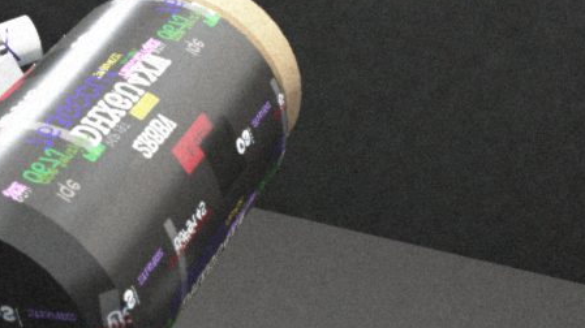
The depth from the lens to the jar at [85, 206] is 28 cm.
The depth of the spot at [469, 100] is 52 cm.
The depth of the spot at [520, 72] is 51 cm.
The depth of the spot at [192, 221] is 31 cm.
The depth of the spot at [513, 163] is 53 cm.
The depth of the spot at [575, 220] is 54 cm.
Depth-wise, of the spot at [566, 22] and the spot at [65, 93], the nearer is the spot at [65, 93].
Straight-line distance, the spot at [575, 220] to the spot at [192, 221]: 27 cm.
